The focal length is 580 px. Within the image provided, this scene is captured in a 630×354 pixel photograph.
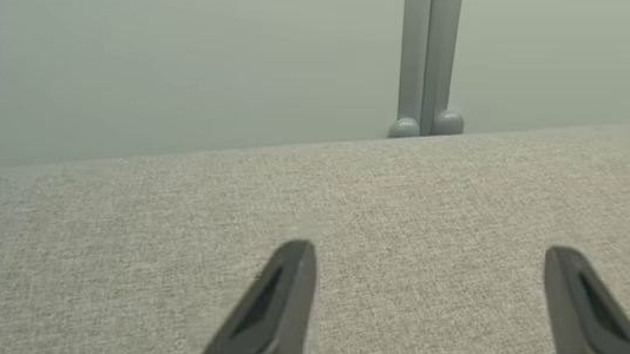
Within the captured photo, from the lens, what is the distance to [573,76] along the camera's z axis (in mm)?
664

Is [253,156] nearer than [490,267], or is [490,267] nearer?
[490,267]

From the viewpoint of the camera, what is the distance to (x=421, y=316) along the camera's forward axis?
0.681 ft

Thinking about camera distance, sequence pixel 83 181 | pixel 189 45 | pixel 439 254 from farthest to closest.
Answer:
pixel 189 45
pixel 83 181
pixel 439 254

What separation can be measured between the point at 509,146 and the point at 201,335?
0.219 m

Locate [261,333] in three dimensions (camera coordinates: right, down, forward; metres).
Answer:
(-0.008, 0.023, 0.086)

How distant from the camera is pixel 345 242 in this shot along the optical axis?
0.250m

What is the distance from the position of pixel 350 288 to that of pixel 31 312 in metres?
0.115

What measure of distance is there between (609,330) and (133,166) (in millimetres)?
280

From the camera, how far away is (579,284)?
3.49 inches

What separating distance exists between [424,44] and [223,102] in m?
0.220

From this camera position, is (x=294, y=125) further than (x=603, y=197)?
Yes

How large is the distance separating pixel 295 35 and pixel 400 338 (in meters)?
0.447

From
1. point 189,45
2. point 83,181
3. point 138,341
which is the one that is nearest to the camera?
point 138,341

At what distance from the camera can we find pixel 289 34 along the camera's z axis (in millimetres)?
594

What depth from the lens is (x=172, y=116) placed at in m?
0.601

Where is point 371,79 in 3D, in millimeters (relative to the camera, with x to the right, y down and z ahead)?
(64, -107, 637)

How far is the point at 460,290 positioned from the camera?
219 mm

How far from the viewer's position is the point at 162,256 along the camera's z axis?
0.244m

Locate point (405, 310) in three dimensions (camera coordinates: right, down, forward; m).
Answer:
(0.034, 0.050, 0.210)

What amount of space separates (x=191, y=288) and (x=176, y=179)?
0.095 meters

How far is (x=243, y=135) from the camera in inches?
25.14

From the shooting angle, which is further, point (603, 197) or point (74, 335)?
point (603, 197)
